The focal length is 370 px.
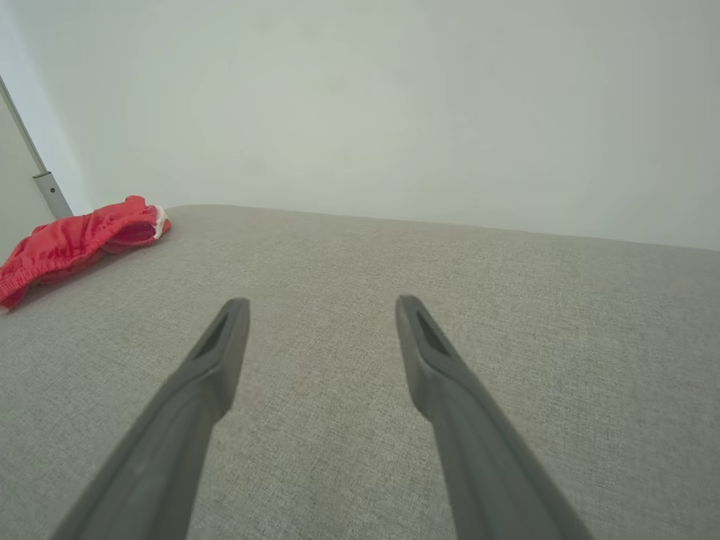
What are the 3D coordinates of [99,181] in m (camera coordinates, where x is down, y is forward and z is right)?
(-0.237, 0.944, -0.695)

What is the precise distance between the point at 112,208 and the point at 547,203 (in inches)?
21.96

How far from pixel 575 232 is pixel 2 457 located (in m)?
0.61

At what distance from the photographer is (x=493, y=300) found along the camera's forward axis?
10.32 inches

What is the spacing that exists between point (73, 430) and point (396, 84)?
0.52m

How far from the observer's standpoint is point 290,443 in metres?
0.18

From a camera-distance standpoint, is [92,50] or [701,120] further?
[92,50]

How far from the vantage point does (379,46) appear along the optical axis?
50.5 cm

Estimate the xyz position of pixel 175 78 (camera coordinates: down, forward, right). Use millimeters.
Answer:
(-356, 679, -342)

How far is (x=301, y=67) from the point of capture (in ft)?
1.85

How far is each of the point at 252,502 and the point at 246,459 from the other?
0.073ft

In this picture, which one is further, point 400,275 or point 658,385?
point 400,275

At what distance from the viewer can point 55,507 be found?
168 mm

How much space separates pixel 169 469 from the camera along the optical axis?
58 mm

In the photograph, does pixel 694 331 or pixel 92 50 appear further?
pixel 92 50

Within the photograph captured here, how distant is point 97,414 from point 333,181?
0.49 m

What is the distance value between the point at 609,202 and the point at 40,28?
1.16 metres

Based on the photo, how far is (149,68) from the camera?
0.70m

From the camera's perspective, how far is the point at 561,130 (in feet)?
1.51

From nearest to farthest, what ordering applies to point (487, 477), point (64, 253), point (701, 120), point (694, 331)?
point (487, 477) → point (694, 331) → point (64, 253) → point (701, 120)

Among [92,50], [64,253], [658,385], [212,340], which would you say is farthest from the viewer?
[92,50]

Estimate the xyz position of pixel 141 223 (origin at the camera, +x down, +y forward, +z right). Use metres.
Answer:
(-0.055, 0.408, -0.251)

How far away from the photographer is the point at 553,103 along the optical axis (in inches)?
17.77
